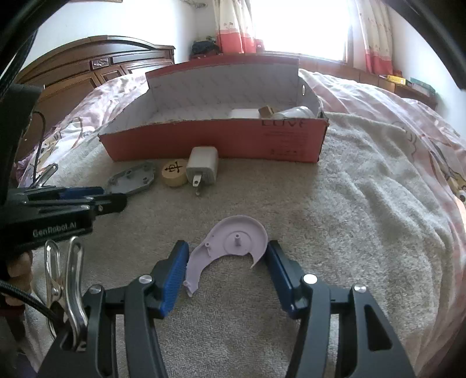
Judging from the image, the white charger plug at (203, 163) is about 4.6 centimeters long.
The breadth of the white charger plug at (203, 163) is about 2.7 centimeters.
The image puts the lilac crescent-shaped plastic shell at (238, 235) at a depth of 12.5 centimeters.
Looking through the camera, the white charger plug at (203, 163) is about 15.2 centimeters away.
